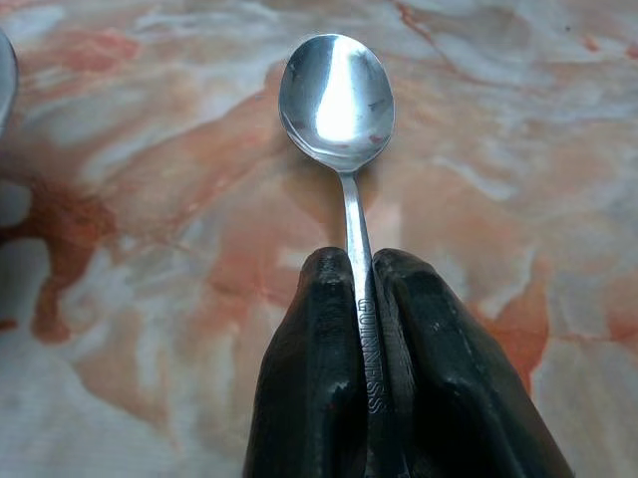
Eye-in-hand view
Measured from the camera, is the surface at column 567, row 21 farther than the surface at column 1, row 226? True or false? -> True.
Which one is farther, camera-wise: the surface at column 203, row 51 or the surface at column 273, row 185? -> surface at column 203, row 51
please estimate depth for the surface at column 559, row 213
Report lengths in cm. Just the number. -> 13.5
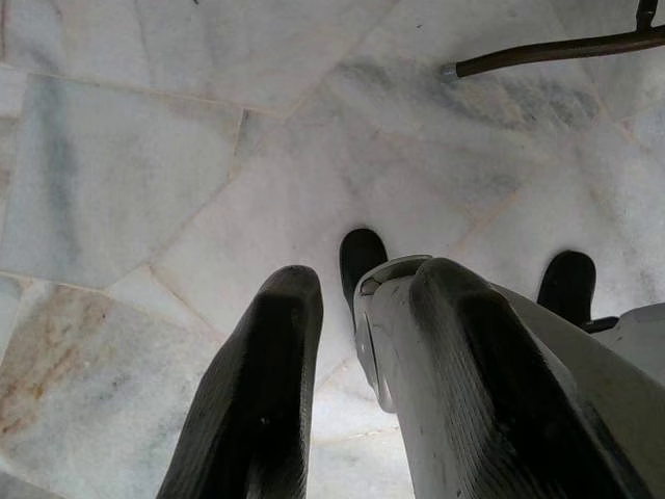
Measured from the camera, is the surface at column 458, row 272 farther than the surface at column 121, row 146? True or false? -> False.
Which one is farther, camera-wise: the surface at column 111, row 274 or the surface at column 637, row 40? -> surface at column 111, row 274
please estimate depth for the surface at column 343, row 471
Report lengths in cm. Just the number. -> 65.5
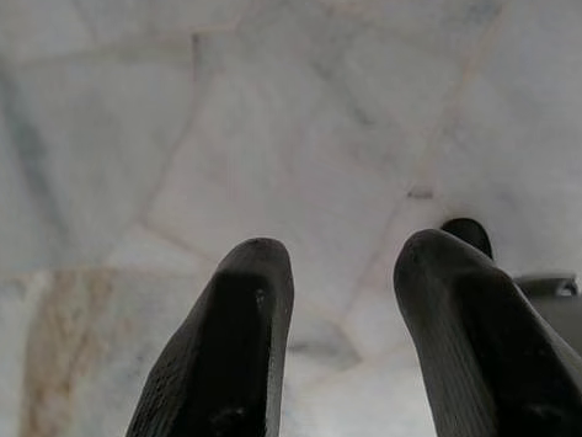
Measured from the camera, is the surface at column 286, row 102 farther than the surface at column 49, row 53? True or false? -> False.
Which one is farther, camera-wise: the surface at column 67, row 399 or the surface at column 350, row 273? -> surface at column 67, row 399
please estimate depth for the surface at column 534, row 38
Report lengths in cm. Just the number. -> 63.3
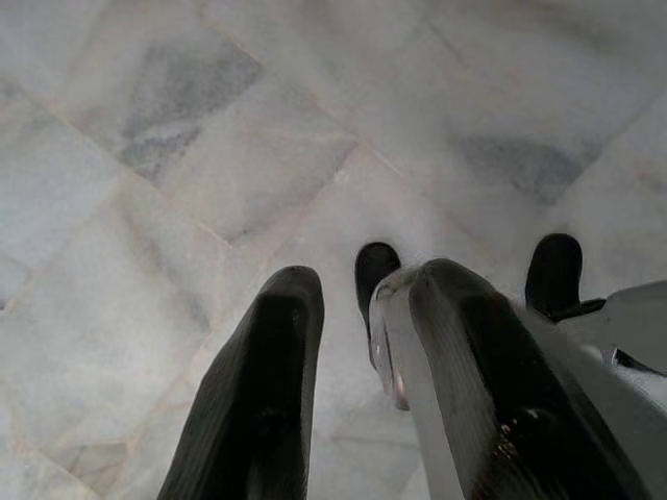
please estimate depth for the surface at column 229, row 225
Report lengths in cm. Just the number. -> 64.9
